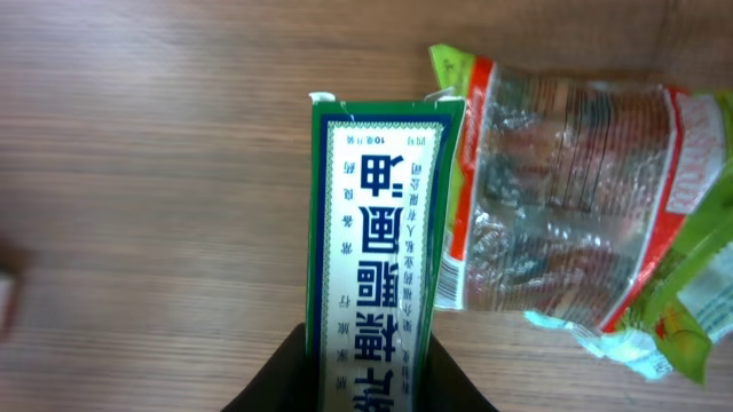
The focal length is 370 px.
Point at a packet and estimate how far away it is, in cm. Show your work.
Pixel: (383, 142)
Edge pixels: (309, 252), (439, 255)
Apparent size = √((439 − 309)² + (255 − 252)²) = 130 px
Actual size ≈ 2.7 cm
Distance from the camera = focal length × actual size ÷ apparent size = 370 × 2.7 ÷ 130 = 7.7 cm
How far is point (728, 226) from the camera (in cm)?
13.3
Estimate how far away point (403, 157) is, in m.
0.07
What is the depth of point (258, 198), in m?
0.21
